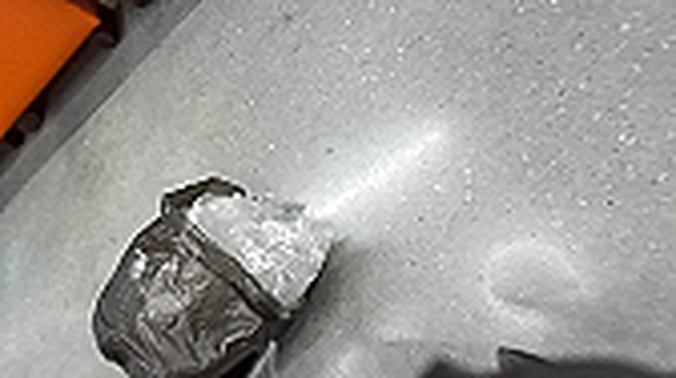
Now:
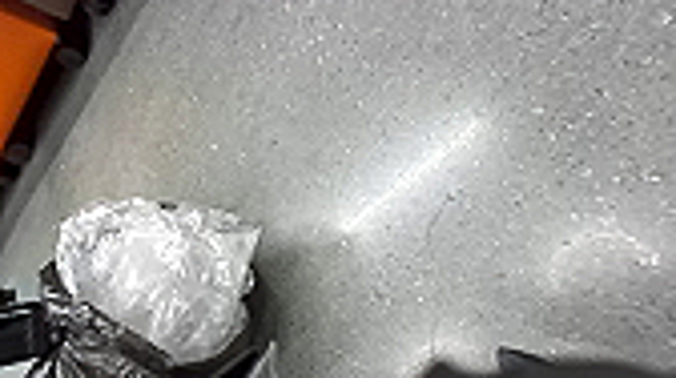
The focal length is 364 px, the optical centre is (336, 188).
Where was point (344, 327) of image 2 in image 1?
[384, 284]
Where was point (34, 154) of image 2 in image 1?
[44, 124]
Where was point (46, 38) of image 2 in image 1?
[88, 21]
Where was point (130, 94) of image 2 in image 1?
[176, 87]
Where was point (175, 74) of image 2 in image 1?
[229, 79]
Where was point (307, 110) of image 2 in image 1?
[360, 130]
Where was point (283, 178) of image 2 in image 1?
[338, 178]
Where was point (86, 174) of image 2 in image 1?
[120, 152]
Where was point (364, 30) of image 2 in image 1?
[409, 80]
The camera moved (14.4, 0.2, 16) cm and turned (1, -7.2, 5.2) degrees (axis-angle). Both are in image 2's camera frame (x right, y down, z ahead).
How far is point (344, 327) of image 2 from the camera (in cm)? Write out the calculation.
In image 1: (384, 284)
Lens distortion: small
Without the rotation = (384, 284) rotated by (-1, 7.2, -5.2) degrees = (441, 286)
Shift in x = 441 - 344 = 97 px
Pixels from centre = 441 - 336 = 105 px
Depth = (focal length * move right - pixels from centre * move ahead) / shift = (364 * 14.4 - 105 * 16) / 97 = (5241.6 - 1680) / 97 = 3561.6 / 97 = 36.7 cm
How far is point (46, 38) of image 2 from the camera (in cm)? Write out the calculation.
In image 1: (88, 21)
Lens distortion: small
Without the rotation = (88, 21) rotated by (-1, 7.2, -5.2) degrees = (139, 60)
Shift in x = 139 - 46 = 93 px
Pixels from centre = 139 - 336 = -197 px
Depth = (focal length * move right - pixels from centre * move ahead) / shift = (364 * 14.4 - (-197) * 16) / 93 = (5241.6 - (-3152)) / 93 = 8393.6 / 93 = 90.3 cm
